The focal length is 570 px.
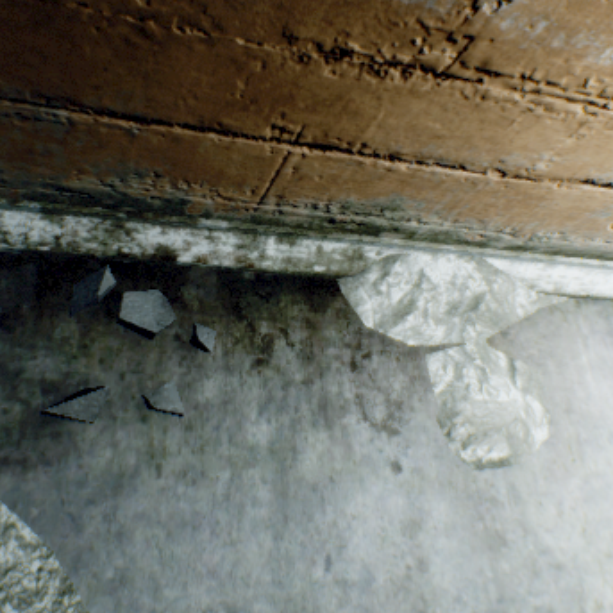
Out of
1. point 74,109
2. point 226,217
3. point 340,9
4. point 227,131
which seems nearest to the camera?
point 340,9

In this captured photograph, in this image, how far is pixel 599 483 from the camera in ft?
7.15

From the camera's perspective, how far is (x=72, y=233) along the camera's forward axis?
67.1 inches

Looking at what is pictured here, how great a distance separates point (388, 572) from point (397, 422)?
17.1 inches

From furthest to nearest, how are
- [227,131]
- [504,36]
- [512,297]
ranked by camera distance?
[512,297] → [227,131] → [504,36]

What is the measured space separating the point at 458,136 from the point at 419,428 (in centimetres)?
99

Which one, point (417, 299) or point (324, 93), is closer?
point (324, 93)

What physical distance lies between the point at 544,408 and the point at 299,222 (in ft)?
3.72

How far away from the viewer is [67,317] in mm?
1704

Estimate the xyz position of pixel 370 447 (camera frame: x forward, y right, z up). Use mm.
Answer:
(1916, 197, -437)

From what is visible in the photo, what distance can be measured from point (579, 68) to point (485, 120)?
235mm

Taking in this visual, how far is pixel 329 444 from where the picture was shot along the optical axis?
187 cm

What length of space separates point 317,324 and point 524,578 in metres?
1.00

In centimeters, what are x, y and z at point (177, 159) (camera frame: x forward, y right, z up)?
(148, -35, 40)

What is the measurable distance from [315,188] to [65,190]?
73cm

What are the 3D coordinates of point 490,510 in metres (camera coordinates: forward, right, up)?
(1.99, 0.58, -0.64)

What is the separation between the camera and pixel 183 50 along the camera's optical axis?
1121 millimetres

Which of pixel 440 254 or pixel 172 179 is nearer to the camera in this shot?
pixel 172 179

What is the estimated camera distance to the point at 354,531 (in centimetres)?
181

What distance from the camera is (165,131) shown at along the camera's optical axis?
1.36 meters

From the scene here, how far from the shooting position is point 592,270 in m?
2.38

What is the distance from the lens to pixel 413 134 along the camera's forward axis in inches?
57.7

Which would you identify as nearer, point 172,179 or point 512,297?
point 172,179
